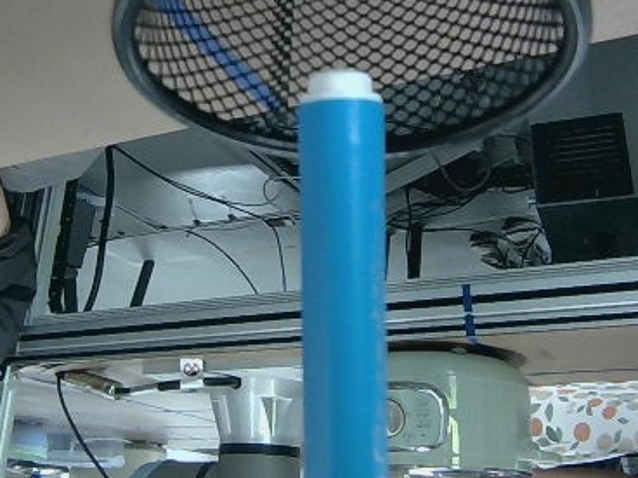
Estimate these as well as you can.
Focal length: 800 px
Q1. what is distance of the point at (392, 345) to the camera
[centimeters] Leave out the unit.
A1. 95.6

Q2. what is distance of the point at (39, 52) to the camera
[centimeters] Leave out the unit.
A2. 33.4

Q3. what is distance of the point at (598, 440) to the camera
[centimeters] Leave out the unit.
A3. 126.5

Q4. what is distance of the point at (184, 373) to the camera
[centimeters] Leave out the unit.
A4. 108.7

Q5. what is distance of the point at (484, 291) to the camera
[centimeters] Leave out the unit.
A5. 90.5

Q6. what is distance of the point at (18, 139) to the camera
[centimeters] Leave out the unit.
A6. 41.3

